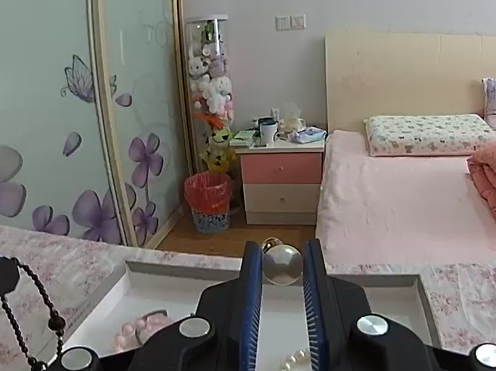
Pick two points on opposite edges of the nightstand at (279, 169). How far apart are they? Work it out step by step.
True size ≈ 46.9 cm
Endpoints: (279, 141), (279, 223)
Size in the image = 223 - 141 = 82 px
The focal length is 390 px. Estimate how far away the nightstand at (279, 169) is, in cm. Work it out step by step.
Depth = focal length · true size / size in the image = 390 · 46.9 / 82 = 223.1 cm
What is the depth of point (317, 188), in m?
2.061
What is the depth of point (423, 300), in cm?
33.3
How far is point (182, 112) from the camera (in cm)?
238.0
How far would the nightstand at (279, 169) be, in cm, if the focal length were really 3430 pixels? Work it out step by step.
Depth = focal length · true size / size in the image = 3430 · 46.9 / 82 = 1961.8 cm
